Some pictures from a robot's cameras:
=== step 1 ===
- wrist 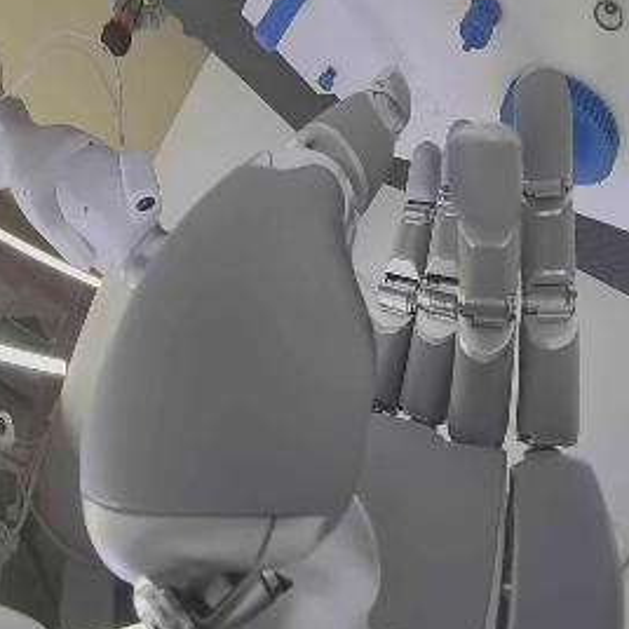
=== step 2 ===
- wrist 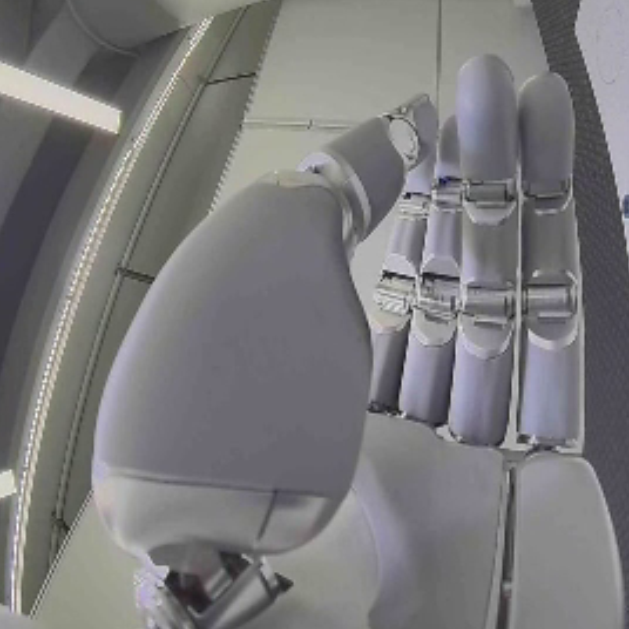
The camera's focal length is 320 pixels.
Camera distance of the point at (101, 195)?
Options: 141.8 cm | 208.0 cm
141.8 cm
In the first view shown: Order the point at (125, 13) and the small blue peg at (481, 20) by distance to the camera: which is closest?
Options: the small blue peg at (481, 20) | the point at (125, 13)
the small blue peg at (481, 20)
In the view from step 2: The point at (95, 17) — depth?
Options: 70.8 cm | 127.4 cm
127.4 cm
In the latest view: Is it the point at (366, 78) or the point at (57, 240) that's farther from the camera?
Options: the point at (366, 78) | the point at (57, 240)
the point at (57, 240)
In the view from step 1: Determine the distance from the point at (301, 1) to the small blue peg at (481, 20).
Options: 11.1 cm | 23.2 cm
11.1 cm
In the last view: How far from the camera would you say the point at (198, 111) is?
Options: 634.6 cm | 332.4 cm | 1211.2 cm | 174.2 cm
174.2 cm
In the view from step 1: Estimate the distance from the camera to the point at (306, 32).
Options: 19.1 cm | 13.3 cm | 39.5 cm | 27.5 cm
19.1 cm
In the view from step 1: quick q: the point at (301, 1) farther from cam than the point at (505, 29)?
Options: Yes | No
Yes
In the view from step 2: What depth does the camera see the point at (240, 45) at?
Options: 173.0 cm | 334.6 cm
173.0 cm
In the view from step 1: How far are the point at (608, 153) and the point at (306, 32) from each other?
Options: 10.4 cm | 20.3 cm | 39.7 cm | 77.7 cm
20.3 cm
